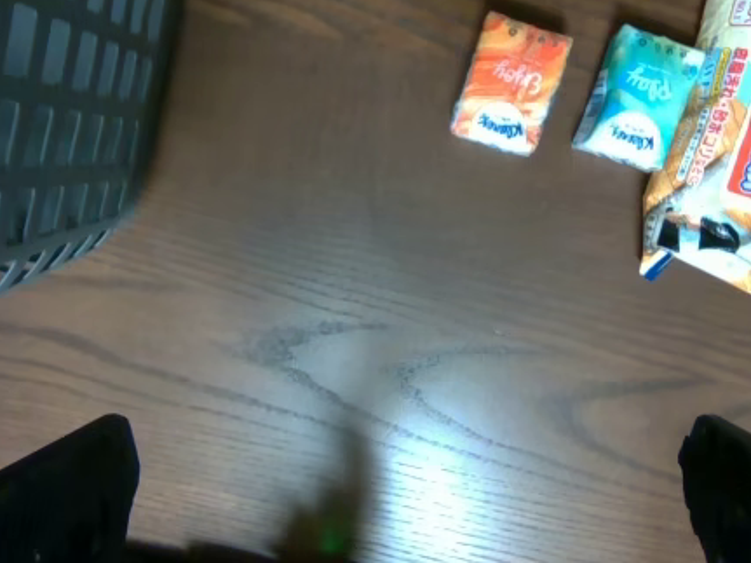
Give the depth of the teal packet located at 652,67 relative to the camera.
32.5 cm
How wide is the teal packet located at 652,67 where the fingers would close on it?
5.3 cm
